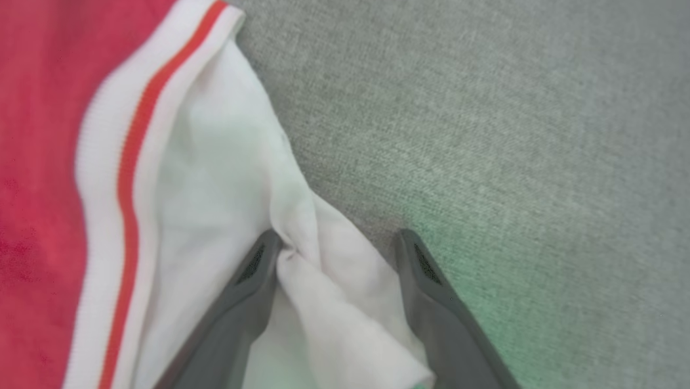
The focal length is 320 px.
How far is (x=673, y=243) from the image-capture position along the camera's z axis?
5.14 inches

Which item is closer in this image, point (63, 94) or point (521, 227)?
point (63, 94)

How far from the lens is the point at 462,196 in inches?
4.22

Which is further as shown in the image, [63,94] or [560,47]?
[560,47]

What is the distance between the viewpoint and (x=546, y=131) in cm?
11.7

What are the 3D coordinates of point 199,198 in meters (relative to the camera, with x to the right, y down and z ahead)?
(-0.041, 0.001, 0.088)

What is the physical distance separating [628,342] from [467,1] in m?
0.138

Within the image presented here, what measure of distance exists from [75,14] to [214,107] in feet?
0.147

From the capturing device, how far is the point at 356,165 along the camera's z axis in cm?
9.9

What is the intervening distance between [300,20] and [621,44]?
131 mm

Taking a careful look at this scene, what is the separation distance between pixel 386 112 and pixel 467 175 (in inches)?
1.34

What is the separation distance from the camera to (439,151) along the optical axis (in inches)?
4.19

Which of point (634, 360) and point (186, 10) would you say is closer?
point (186, 10)

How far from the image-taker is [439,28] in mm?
110

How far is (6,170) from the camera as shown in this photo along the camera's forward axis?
7.4cm

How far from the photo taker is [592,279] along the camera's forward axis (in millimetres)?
118

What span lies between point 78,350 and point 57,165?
46 mm

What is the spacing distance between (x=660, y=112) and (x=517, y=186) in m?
0.081

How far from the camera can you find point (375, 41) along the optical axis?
0.104m

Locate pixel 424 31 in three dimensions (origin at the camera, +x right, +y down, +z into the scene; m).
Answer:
(0.027, -0.055, 0.108)

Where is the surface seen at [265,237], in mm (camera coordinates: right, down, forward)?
(-22, 12, 90)
